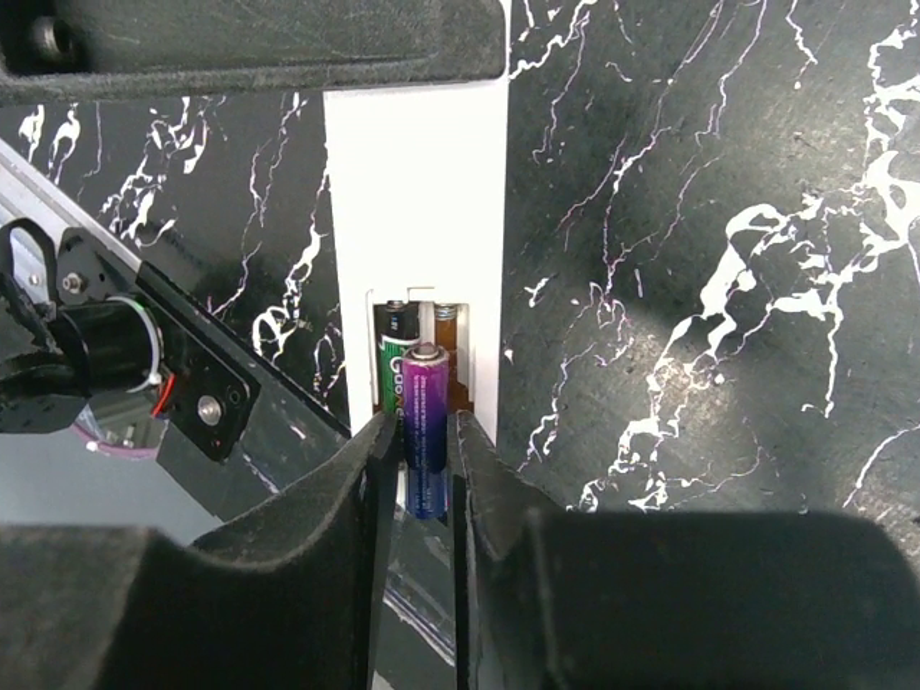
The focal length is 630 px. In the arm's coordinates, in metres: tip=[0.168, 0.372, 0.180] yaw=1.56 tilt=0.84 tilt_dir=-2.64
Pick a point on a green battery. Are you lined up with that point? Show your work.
Green battery: at (394, 377)
Going straight down, the gripper lands at: (418, 425)
Gap right in the image ≈ -0.001 m
Gap up in the image ≈ 0.013 m
Image right, in the arm's axes = (cos(yaw), sin(yaw)) = (cos(1.56), sin(1.56)) = (0.011, 1.000)
Image up, in the arm's axes = (-sin(yaw), cos(yaw)) = (-1.000, 0.011)
Move = gap right · image right + gap up · image up = -0.001 · (0.011, 1.000) + 0.013 · (-1.000, 0.011) = (-0.013, -0.001) m
New position = tip + move = (0.168, 0.372) + (-0.013, -0.001) = (0.155, 0.371) m
Distance to move = √((-0.013)² + (-0.001)²) = 0.013 m
Lined up (within 0.02 m)? 0.013 < 0.02, so yes
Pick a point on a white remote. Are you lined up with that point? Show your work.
White remote: at (416, 187)
Going straight down, the gripper lands at: (418, 425)
Gap right in the image ≈ 0.010 m
Gap up in the image ≈ 0.053 m
Image right, in the arm's axes = (cos(yaw), sin(yaw)) = (cos(1.56), sin(1.56)) = (0.011, 1.000)
Image up, in the arm's axes = (-sin(yaw), cos(yaw)) = (-1.000, 0.011)
Move = gap right · image right + gap up · image up = 0.010 · (0.011, 1.000) + 0.053 · (-1.000, 0.011) = (-0.053, 0.011) m
New position = tip + move = (0.168, 0.372) + (-0.053, 0.011) = (0.115, 0.383) m
Distance to move = √((-0.053)² + 0.011²) = 0.054 m
Lined up (within 0.02 m)? 0.054 ≥ 0.02, so no
